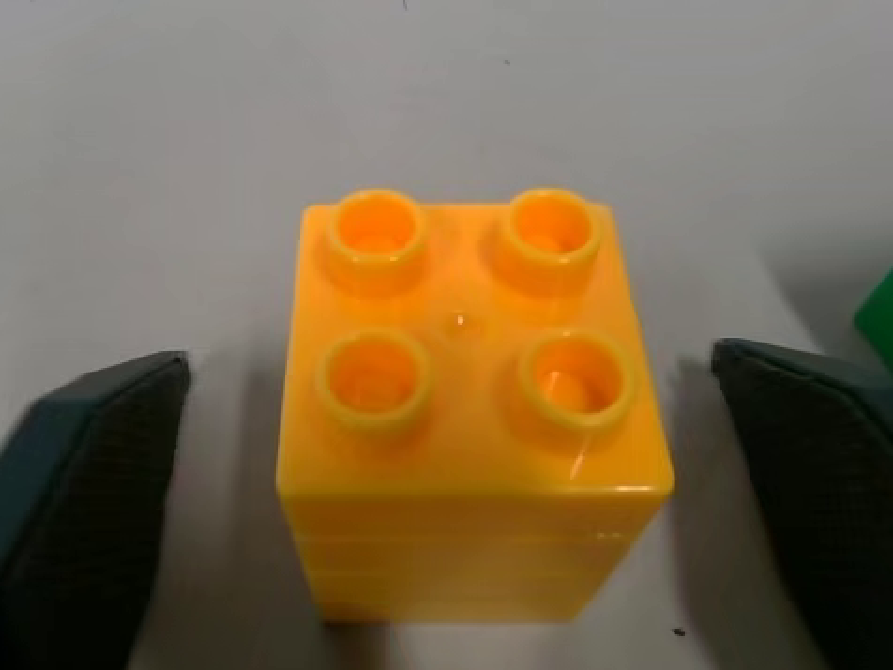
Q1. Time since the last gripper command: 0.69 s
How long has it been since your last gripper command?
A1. 0.69 s

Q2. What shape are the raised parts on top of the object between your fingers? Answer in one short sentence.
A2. They are short, round, hollow cylinders.

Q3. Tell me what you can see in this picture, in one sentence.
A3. A yellow-orange toy building block with four studs on top sits on a pale grey surface between two dark gripper fingers, with a bit of something green at the right edge.

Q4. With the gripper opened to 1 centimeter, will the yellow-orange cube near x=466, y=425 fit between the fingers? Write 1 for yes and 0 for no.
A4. 0

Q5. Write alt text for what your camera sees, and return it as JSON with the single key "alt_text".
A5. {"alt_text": "Yellow-orange toy brick on a light grey surface, seen from above between two dark gripper fingers"}

